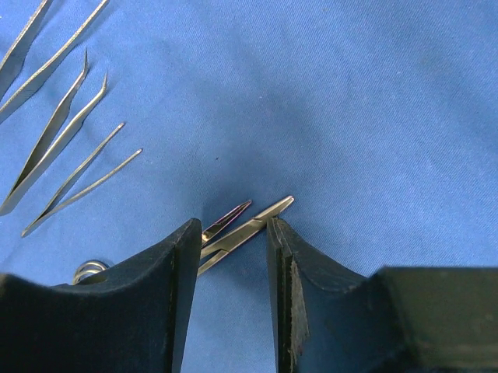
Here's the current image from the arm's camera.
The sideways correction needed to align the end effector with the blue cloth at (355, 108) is 5 cm to the right.
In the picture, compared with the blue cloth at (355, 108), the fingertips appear lower.
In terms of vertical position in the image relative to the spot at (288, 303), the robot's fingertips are further up.
